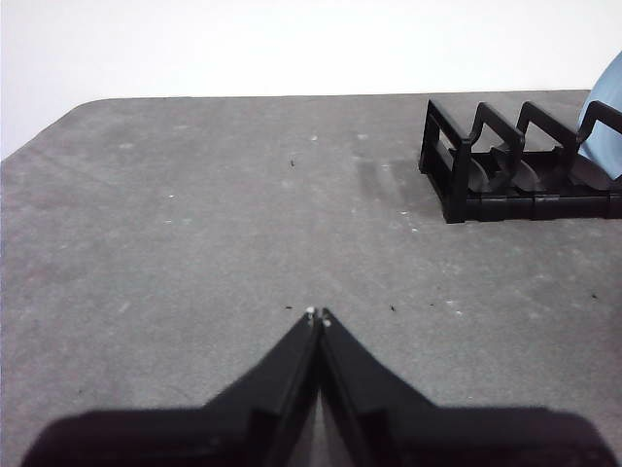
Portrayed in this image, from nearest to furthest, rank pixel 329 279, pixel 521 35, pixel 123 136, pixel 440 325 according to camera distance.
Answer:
pixel 440 325 → pixel 329 279 → pixel 123 136 → pixel 521 35

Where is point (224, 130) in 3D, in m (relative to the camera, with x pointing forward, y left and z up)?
(0.608, 0.129, 0.142)

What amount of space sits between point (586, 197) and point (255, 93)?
1.738 feet

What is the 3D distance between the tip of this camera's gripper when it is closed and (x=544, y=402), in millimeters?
186

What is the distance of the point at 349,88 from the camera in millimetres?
750

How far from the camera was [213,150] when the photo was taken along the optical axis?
1.805ft

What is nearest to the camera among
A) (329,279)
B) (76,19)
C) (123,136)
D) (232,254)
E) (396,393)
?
(396,393)

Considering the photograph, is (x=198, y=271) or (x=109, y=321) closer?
(x=109, y=321)

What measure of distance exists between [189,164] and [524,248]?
36.5 centimetres

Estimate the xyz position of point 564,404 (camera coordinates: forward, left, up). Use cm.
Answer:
(24.9, -13.8, -9.5)

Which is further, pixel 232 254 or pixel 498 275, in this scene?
pixel 232 254

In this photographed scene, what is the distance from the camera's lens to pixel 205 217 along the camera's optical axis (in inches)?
16.34

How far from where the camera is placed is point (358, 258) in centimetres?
36.4

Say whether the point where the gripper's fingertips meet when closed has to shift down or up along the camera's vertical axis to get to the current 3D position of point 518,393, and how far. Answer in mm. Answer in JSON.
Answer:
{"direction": "down", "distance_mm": 65}

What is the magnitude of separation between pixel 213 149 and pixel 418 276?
32.4cm

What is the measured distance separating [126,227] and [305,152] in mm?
234

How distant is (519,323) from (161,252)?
279 mm

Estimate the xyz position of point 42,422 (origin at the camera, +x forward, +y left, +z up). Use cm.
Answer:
(24.0, 15.0, -10.2)

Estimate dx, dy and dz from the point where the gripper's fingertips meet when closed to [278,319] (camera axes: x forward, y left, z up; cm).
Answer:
(17.2, 2.7, -3.2)

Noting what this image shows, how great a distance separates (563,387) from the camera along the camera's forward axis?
0.844 ft

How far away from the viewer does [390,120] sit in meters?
0.641

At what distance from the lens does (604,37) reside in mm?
730

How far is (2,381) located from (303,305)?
0.189 metres

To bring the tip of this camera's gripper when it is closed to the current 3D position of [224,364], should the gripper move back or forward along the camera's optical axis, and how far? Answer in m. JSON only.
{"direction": "forward", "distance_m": 0.140}

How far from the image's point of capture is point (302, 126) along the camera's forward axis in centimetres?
61.8

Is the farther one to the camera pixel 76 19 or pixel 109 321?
pixel 76 19

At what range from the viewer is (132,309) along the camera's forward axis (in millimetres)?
312
